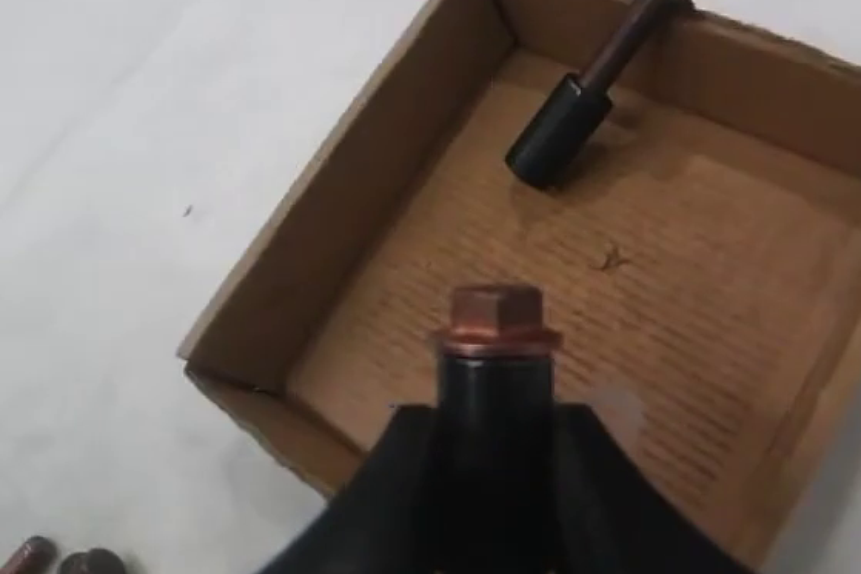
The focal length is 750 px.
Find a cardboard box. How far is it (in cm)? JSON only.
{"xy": [353, 176], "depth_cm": 23.9}
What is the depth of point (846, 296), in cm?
21.0
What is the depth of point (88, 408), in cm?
26.5
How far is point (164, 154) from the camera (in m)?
0.301
